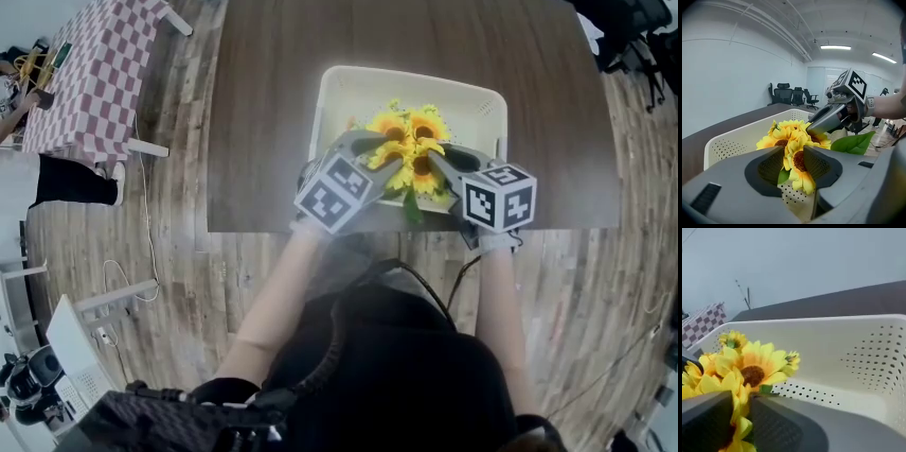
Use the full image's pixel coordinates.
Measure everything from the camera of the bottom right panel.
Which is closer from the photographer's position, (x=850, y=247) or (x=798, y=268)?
(x=850, y=247)

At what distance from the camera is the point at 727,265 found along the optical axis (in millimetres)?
1708

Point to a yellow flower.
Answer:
(733, 442)

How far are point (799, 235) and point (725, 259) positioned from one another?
1184 mm

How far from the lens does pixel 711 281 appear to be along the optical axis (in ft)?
6.495

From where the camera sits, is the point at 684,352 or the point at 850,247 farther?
the point at 850,247

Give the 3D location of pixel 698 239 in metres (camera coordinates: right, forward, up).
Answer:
(-1.450, 1.470, 1.703)

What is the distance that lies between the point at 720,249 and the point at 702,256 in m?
0.465

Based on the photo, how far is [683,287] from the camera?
2.252 meters

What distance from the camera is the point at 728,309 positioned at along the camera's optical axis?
230.9cm

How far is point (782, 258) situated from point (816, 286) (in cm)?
53.9

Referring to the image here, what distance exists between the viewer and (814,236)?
50.55 inches

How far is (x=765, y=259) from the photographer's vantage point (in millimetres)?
1567

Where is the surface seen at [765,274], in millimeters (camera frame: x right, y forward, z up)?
(-341, 1709, 903)

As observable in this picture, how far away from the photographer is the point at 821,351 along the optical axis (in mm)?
217

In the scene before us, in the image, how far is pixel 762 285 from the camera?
182.5 cm

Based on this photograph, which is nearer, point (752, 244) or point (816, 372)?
point (816, 372)

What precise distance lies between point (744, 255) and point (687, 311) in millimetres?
2550
